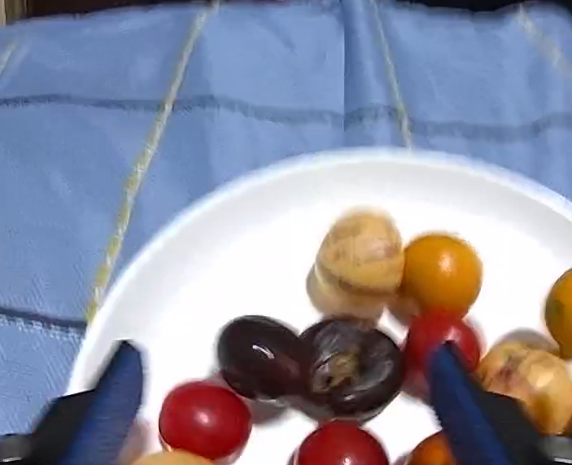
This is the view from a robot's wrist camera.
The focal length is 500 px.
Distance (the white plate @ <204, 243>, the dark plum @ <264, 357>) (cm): 6.0
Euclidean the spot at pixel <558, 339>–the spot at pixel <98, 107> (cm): 29.1
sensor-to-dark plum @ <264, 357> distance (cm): 15.4
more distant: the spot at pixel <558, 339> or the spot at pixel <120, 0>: spot at pixel <120, 0>
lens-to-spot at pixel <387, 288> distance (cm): 18.0
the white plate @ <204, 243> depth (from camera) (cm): 19.6
